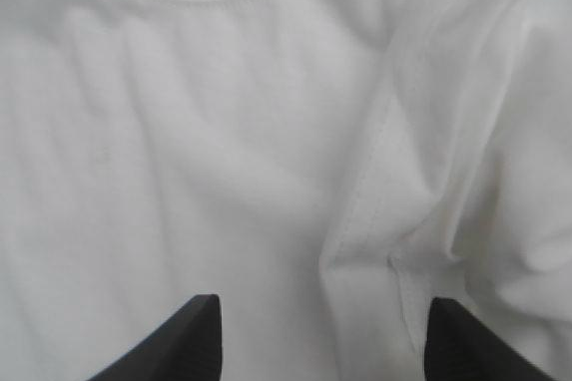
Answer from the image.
Question: The T-shirt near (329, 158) sideways from the fingers: how far? Measure in metres.
Answer: right: 0.002

Question: Measure how far the T-shirt sits above or below the gripper's centerline in the wrist view. Measure in metres.
Answer: up: 0.032

